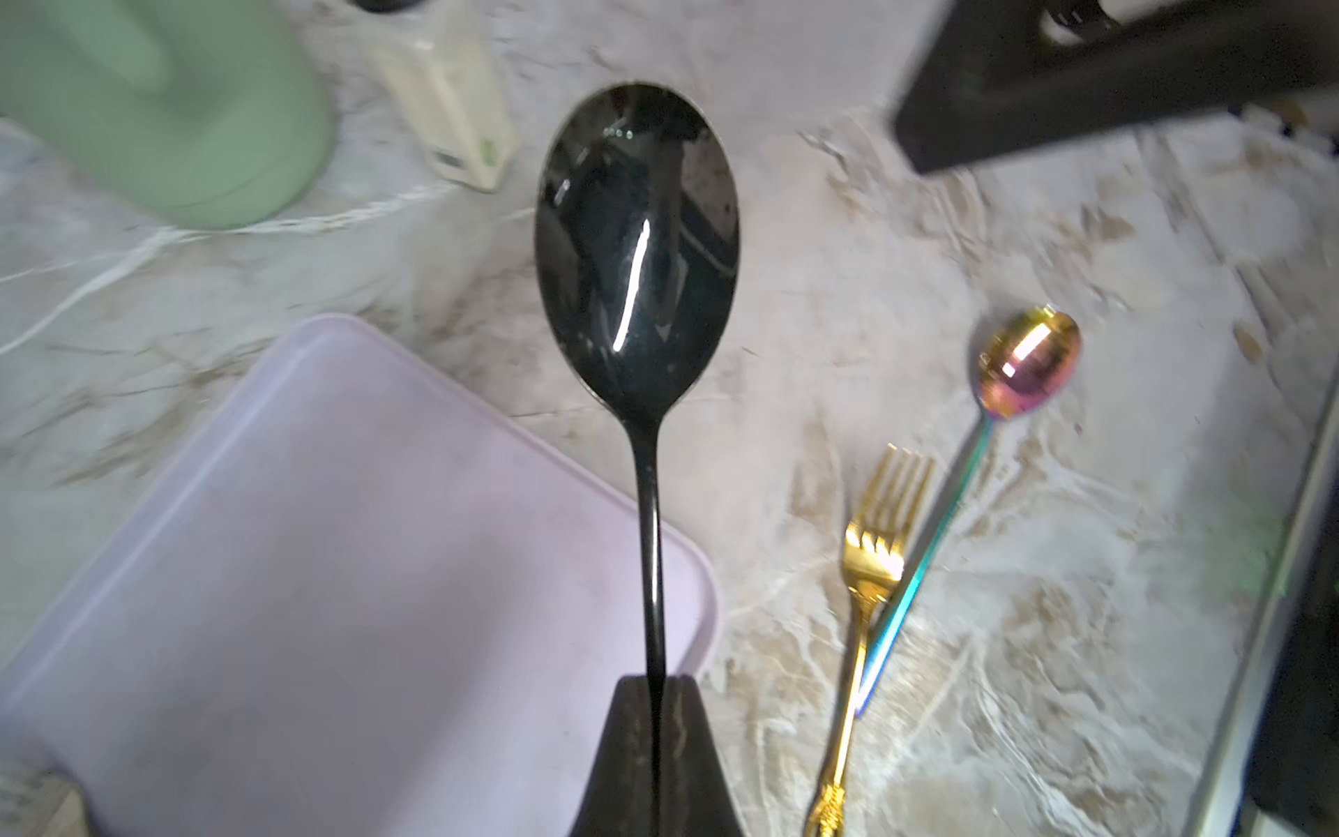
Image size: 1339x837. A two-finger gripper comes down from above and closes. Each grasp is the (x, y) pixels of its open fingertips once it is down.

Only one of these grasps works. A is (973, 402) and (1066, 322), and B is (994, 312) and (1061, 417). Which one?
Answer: B

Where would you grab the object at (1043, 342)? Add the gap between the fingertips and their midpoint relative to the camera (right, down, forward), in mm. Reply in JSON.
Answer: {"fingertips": [[961, 344], [1075, 394]], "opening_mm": 59, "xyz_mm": [182, -29, 241]}

